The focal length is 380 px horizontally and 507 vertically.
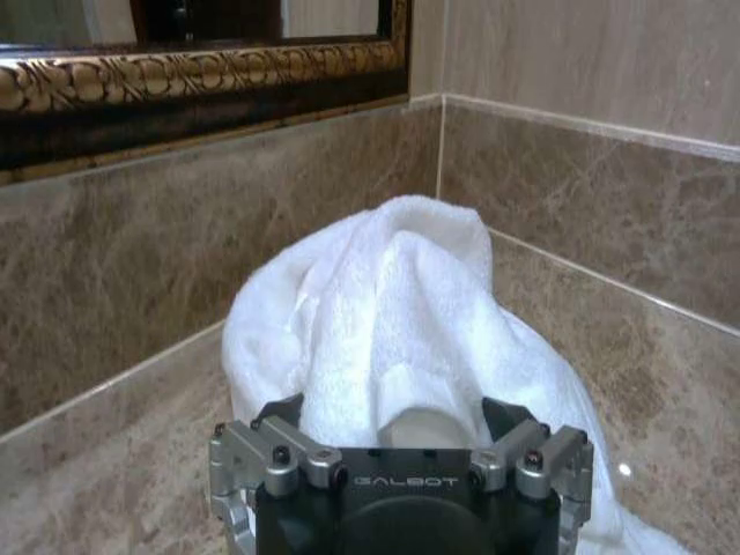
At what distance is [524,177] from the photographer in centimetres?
43.9

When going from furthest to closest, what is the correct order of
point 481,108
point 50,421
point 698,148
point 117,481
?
point 481,108
point 698,148
point 50,421
point 117,481

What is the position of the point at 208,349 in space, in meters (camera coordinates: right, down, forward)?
(-0.131, 0.041, 0.300)

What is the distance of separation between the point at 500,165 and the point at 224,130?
0.318 meters

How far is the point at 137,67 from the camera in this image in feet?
0.770

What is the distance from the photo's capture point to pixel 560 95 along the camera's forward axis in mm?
403

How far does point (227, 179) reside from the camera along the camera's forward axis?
30.1 cm

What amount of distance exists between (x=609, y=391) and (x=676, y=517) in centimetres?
8.2

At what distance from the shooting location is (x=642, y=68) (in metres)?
0.351

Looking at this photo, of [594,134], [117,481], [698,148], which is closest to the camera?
[117,481]

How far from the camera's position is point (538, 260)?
436 mm

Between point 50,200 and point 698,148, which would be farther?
point 698,148

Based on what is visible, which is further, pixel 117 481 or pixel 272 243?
pixel 272 243

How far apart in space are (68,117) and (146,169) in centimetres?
4.7

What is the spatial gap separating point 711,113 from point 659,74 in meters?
0.050

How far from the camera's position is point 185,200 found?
11.06 inches

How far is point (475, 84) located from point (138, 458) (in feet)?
1.467

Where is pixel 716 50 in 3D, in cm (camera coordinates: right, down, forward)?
(29.4, -14.8, 31.6)

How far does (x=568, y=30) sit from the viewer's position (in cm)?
38.5

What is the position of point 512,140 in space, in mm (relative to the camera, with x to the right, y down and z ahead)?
(166, -125, 438)

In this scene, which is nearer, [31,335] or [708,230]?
[31,335]

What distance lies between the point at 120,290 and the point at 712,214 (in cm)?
49.1

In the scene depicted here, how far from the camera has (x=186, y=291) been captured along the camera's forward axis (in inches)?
11.68
